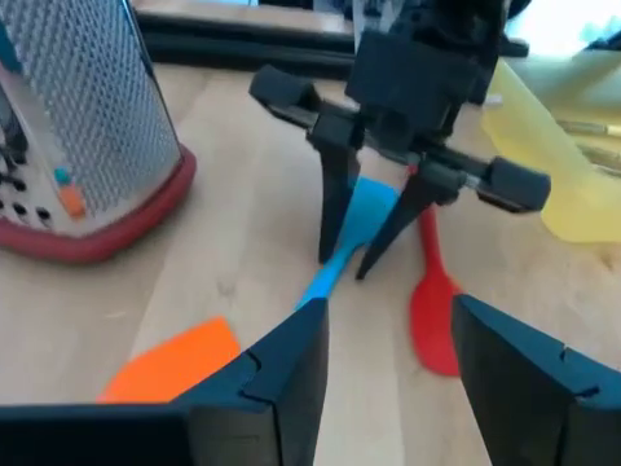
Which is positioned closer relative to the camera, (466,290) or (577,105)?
(466,290)

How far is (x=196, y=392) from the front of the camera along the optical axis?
6.2 cm

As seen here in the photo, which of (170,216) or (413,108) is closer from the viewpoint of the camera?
(413,108)

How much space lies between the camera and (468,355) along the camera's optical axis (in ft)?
0.298

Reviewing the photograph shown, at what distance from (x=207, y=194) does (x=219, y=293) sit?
88 millimetres

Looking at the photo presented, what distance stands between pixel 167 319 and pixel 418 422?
14.7cm

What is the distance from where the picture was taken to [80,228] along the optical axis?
0.241 meters

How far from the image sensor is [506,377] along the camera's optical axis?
73 mm

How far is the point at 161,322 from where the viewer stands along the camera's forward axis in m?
0.240

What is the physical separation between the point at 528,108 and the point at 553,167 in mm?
56

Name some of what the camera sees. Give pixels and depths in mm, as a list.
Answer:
- orange blade [170, 365]: 220 mm

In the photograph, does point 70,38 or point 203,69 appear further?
point 203,69

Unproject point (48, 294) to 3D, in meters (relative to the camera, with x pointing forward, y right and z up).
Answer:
(0.250, -0.148, -0.035)

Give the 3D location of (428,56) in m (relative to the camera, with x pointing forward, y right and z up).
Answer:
(0.192, 0.056, 0.083)

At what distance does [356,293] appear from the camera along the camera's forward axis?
258 millimetres

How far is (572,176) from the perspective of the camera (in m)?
0.289

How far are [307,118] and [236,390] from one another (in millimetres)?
220

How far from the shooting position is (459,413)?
210mm
